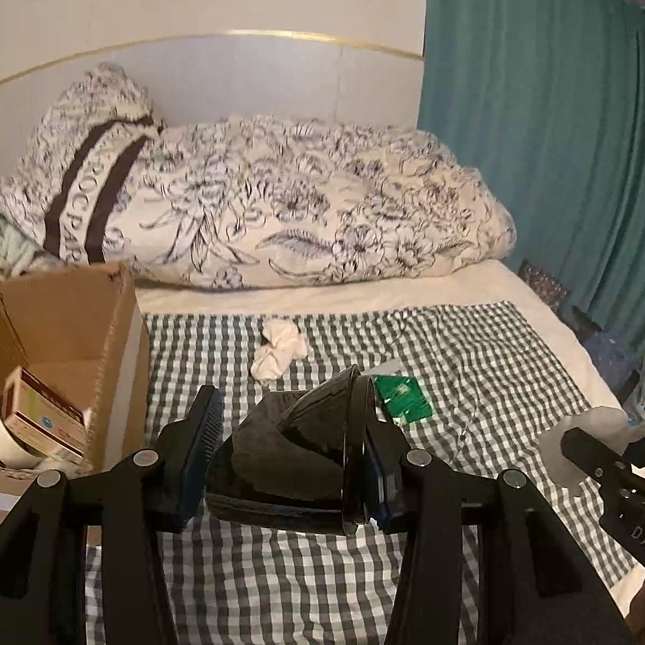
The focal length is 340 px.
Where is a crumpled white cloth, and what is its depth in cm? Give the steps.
Pixel: (276, 352)
Opposite edges: (272, 381), (291, 321)
Size in the image = √((291 - 272)² + (381 - 321)²) = 63 px
Physical size ≈ 8.4 cm
Distance = focal length · physical size / size in the image = 340 · 8.4 / 63 = 45.3 cm
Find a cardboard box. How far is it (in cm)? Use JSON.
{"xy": [76, 312], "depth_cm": 38.5}
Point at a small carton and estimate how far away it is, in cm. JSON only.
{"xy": [45, 416], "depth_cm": 26.6}
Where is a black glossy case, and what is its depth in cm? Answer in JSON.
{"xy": [294, 460], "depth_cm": 9.2}
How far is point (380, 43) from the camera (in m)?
0.923
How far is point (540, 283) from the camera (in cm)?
157.0
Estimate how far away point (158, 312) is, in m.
0.546
